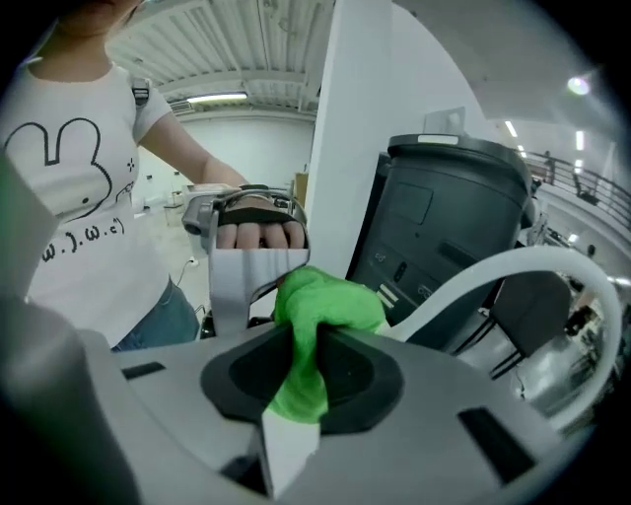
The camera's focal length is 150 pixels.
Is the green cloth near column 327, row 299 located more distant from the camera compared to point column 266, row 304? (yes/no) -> No.
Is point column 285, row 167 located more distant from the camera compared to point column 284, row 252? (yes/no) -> Yes.
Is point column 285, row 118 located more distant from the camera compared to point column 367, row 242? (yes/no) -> Yes.
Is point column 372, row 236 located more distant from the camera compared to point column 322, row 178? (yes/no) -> Yes.
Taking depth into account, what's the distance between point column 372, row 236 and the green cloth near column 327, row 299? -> 63.5 cm.
